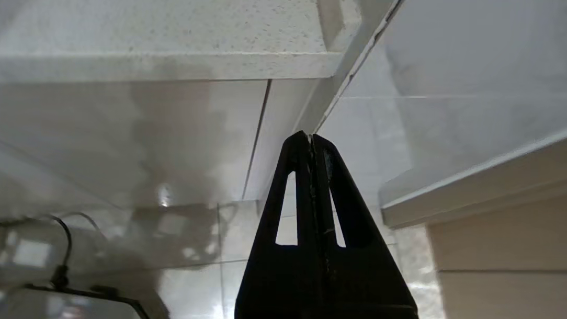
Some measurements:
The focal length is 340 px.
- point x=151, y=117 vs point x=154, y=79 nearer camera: point x=154, y=79
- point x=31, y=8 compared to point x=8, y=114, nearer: point x=31, y=8
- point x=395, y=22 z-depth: 24 centimeters
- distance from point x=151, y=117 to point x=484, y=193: 66 centimeters
